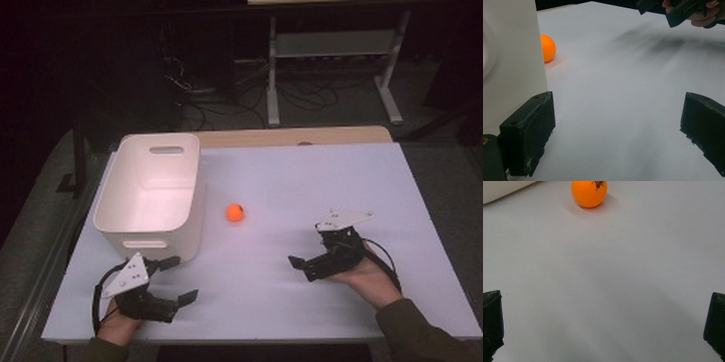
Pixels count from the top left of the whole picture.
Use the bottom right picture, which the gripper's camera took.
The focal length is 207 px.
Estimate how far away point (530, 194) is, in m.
0.268
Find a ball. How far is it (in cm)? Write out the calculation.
Pixel: (588, 187)
Edges: (571, 188), (606, 188)
Span in pixels = 606 - 571 = 35 px
Actual span ≈ 3.8 cm
Distance = focal length × actual span / span in pixels = 207 × 3.8 / 35 = 22.5 cm
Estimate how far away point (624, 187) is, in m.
0.264
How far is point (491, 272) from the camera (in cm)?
19.5
